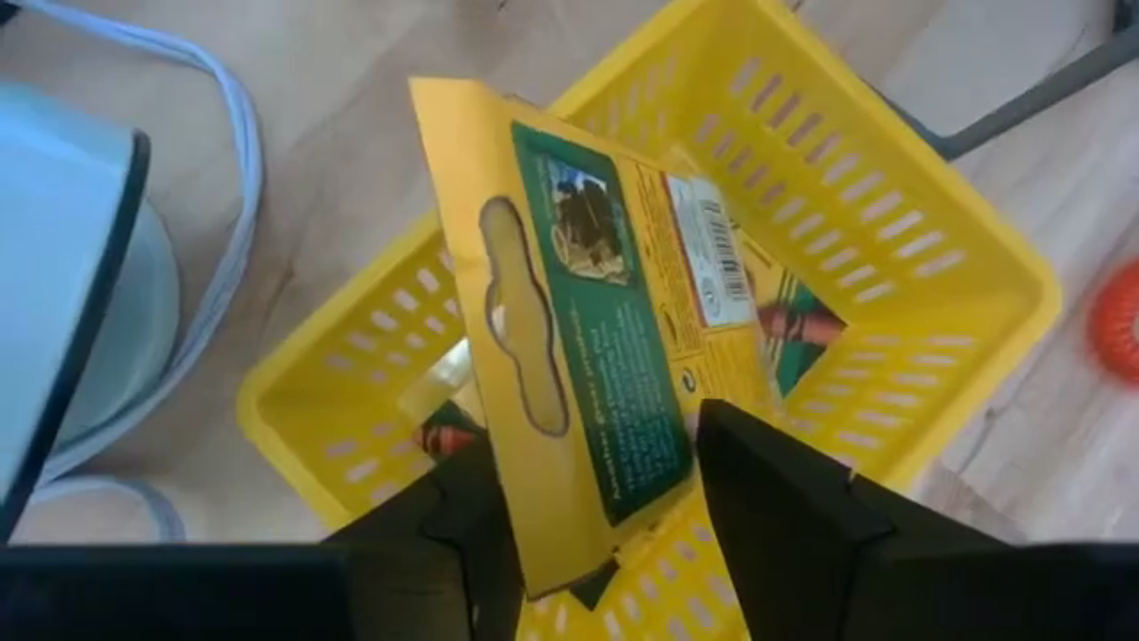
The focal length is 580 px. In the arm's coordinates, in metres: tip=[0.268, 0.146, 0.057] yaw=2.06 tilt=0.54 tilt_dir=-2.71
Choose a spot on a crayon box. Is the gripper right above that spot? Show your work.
Crayon box: at (597, 321)
Where the gripper would land: (626, 426)
Error right in the image ≈ -0.007 m
Error up in the image ≈ 0.015 m
Image right, in the arm's axes = (cos(yaw), sin(yaw)) = (cos(2.06), sin(2.06)) = (-0.470, 0.883)
Image up, in the arm's axes = (-sin(yaw), cos(yaw)) = (-0.883, -0.470)
Move = error right × image right + error up × image up = -0.007 × (-0.470, 0.883) + 0.015 × (-0.883, -0.470) = (-0.010, -0.013) m
New position = tip + move = (0.268, 0.146) + (-0.010, -0.013) = (0.258, 0.133) m
Length of the move = √((-0.010)² + (-0.013)²) = 0.016 m
Lined up (within 0.02 m)? 0.016 < 0.02, so yes
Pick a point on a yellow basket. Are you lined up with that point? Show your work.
Yellow basket: at (926, 212)
Where the gripper would land: (626, 426)
Error right in the image ≈ 0.076 m
Error up in the image ≈ 0.050 m
Image right, in the arm's axes = (cos(yaw), sin(yaw)) = (cos(2.06), sin(2.06)) = (-0.470, 0.883)
Image up, in the arm's axes = (-sin(yaw), cos(yaw)) = (-0.883, -0.470)
Move = error right × image right + error up × image up = 0.076 × (-0.470, 0.883) + 0.050 × (-0.883, -0.470) = (-0.080, 0.044) m
New position = tip + move = (0.268, 0.146) + (-0.080, 0.044) = (0.188, 0.190) m
Length of the move = √((-0.080)² + 0.044²) = 0.091 m
Lined up (within 0.02 m)? 0.091 ≥ 0.02, so no
